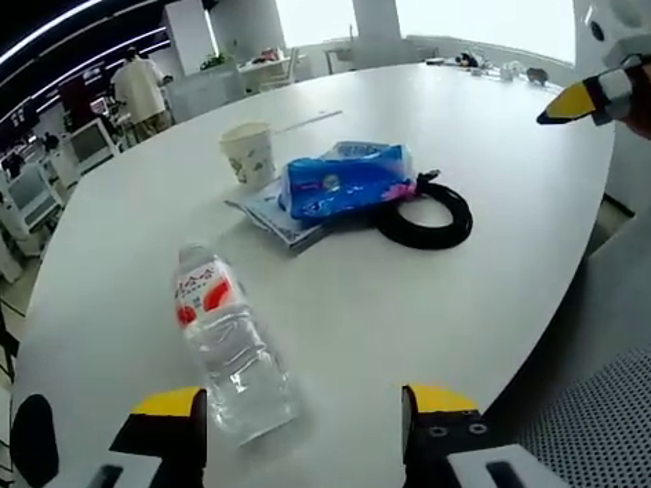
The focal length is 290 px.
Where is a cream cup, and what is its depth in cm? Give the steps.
Location: (247, 152)
Edge pixels: (232, 166), (271, 147)
Size in the image = √((271 - 232)² + (166 - 147)²) = 43 px
Physical size ≈ 5.6 cm
Distance = focal length × physical size / size in the image = 290 × 5.6 / 43 = 37.8 cm
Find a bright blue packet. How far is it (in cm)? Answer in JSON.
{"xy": [344, 177], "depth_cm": 30.4}
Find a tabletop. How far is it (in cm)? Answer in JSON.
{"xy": [502, 210], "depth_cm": 27.0}
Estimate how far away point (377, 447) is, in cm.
14.2
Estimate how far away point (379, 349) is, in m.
0.19
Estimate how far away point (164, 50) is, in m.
4.17
